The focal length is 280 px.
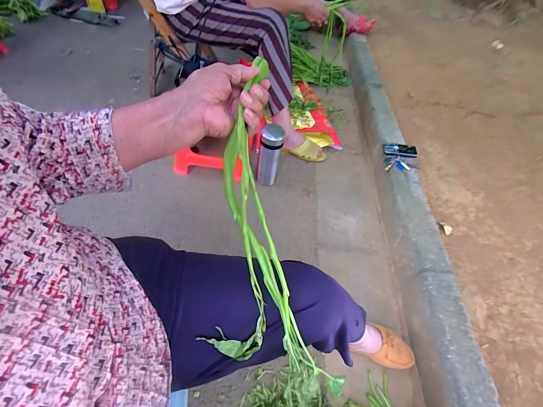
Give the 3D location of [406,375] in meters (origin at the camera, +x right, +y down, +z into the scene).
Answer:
(0.356, 0.454, 0.737)

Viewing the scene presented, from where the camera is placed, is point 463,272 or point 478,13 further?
point 478,13

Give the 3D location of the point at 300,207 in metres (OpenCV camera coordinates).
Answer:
(0.106, 0.016, 1.009)

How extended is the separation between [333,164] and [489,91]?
1041 millimetres

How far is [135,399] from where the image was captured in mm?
266

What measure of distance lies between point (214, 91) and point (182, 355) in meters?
0.337

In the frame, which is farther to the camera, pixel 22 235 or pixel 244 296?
pixel 244 296

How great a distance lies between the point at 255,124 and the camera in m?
0.352

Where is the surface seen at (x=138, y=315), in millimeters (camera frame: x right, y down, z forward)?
(-152, 129, 320)

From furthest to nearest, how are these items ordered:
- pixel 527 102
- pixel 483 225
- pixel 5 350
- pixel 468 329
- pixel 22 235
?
pixel 527 102 → pixel 483 225 → pixel 468 329 → pixel 22 235 → pixel 5 350

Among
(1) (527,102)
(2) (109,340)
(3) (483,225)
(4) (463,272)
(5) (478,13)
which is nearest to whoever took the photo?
(2) (109,340)

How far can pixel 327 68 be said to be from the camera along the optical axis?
1.540 m

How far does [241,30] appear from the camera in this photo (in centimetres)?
96.4

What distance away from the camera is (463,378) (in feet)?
1.985

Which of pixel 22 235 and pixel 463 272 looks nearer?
pixel 22 235

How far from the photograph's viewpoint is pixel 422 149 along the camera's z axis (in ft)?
3.849

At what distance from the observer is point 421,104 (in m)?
1.355

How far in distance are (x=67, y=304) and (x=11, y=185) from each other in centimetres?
9.7

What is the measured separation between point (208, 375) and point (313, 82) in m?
1.460

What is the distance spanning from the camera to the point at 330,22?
114.2 cm

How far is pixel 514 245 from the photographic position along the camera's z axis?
917 mm

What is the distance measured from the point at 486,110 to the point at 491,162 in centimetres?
37.4

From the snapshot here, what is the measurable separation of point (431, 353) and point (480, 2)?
8.226 feet
